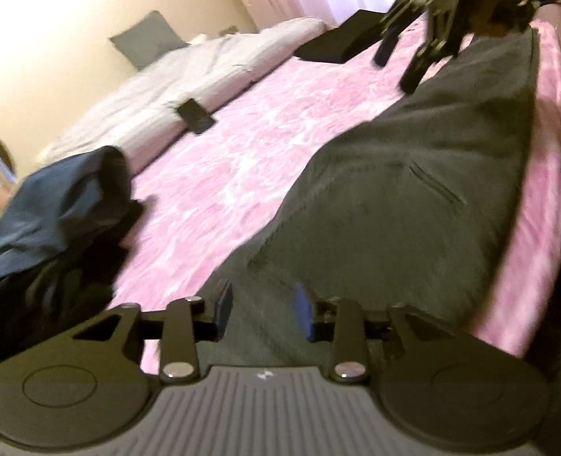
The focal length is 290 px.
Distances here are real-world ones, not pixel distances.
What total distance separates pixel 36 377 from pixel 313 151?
0.462 metres

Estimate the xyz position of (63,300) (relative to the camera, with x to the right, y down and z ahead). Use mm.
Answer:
(-356, 126, 376)

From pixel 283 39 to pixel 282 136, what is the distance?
0.730 meters

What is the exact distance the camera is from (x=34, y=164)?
141.4cm

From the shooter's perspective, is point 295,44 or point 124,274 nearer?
point 124,274

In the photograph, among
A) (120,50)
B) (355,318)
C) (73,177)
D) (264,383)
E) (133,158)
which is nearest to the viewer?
(264,383)

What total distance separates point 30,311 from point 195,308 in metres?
0.464

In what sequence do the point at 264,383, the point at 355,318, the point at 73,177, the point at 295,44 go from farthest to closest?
the point at 295,44
the point at 73,177
the point at 355,318
the point at 264,383

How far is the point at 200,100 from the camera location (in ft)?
2.908

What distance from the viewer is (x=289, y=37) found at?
1.008 m

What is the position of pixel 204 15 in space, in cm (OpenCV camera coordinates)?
(-58.7, -170.4, 184.2)

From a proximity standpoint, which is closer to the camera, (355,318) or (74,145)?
(355,318)

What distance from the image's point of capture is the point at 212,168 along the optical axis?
1.957ft

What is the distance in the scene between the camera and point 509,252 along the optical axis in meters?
0.190

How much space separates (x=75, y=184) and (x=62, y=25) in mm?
1952

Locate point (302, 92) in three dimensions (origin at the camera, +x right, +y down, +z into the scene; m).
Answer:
(0.060, -0.348, 0.700)

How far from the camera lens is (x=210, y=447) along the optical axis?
0.040 metres

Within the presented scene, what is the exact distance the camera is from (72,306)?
0.375m

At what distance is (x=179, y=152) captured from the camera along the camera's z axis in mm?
784

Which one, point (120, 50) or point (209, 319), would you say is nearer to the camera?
point (209, 319)

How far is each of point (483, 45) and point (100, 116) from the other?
167.9cm

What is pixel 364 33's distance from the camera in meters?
0.720

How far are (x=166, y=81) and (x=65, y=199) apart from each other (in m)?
1.203
